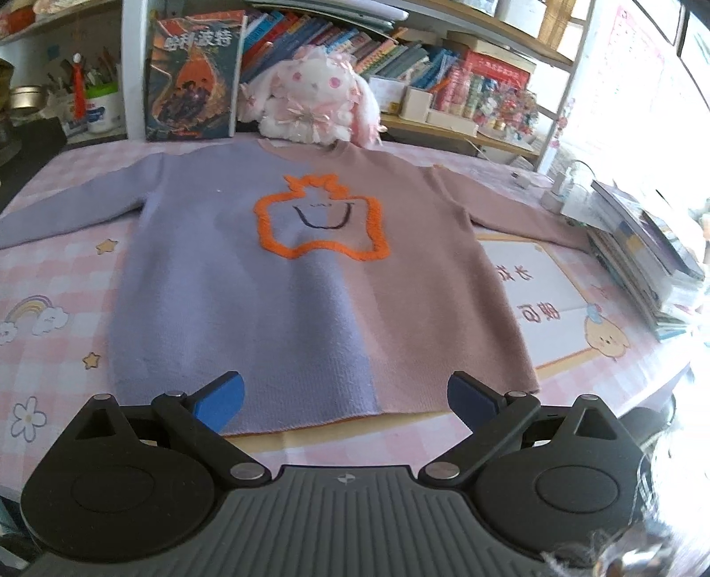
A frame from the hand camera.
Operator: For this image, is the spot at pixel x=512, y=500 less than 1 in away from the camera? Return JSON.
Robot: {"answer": false}
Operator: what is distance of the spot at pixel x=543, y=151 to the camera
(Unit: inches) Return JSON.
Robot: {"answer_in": 26.8}
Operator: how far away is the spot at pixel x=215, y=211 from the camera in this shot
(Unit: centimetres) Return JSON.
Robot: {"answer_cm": 31.7}
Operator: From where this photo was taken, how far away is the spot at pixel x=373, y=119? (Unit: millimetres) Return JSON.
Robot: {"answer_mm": 510}
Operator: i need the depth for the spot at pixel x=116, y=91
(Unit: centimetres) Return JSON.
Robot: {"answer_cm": 44.6}
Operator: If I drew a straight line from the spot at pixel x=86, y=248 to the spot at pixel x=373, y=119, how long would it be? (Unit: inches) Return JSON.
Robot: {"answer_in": 18.7}
